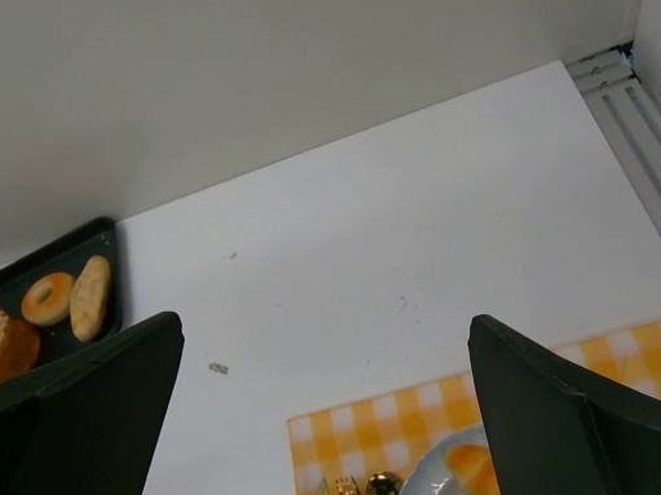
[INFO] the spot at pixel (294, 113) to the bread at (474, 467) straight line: 20 inches
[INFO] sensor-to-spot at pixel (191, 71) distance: 25 inches
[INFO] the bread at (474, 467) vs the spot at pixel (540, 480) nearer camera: the spot at pixel (540, 480)
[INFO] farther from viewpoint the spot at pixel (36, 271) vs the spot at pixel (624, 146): the spot at pixel (36, 271)
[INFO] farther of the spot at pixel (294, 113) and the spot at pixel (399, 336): the spot at pixel (294, 113)
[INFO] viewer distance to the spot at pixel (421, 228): 26 inches
